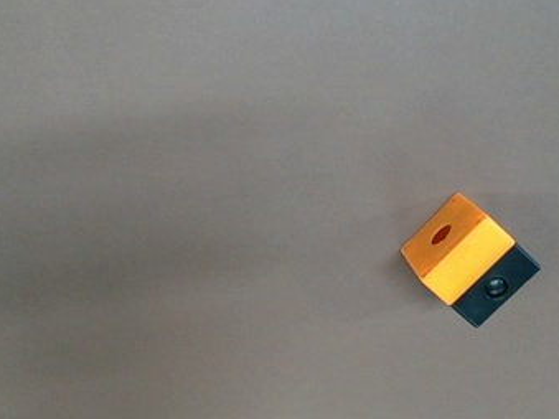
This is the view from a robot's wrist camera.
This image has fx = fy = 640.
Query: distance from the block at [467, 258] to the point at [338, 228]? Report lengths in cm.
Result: From the block at [467, 258] to the point at [338, 228] it is 11.5 centimetres.
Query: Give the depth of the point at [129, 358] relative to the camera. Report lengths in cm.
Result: Measured from the camera, the point at [129, 358] is 58.3 centimetres away.
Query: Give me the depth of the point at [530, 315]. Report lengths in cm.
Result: From where the picture was taken, the point at [530, 315] is about 59.2 centimetres away.
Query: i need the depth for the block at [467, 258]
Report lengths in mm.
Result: The camera is separated from the block at [467, 258] by 492 millimetres.
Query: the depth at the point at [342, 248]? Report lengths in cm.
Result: Seen from the camera, the point at [342, 248] lies at a depth of 56.3 centimetres.
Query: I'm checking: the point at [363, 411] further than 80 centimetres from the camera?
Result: No.
